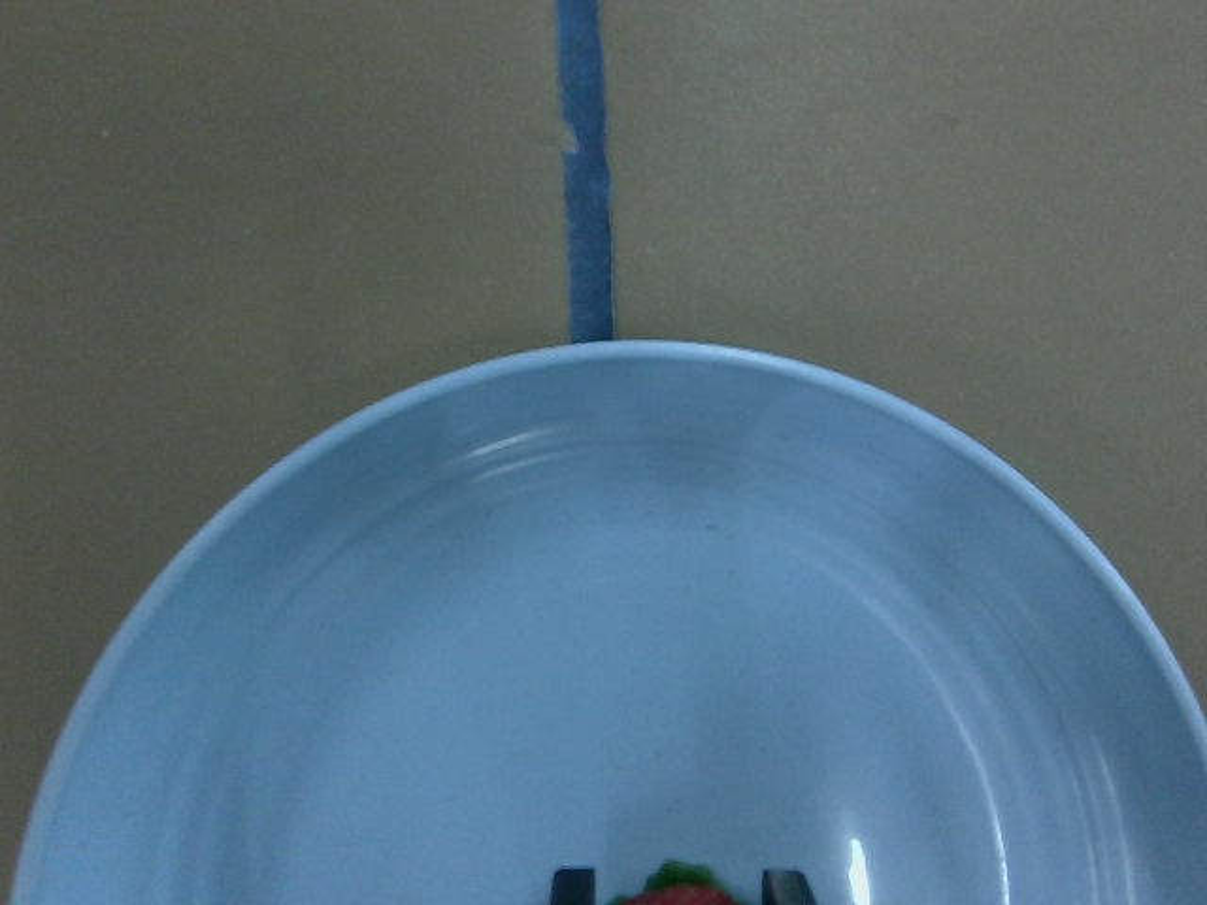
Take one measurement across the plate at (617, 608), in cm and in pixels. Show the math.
Physical span ≈ 17.5 cm
Edges: (125, 624), (1151, 624)
Span in pixels = 1151 - 125 = 1026 px
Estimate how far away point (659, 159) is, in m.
0.187
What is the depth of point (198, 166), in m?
0.181
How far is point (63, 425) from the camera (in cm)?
17.2
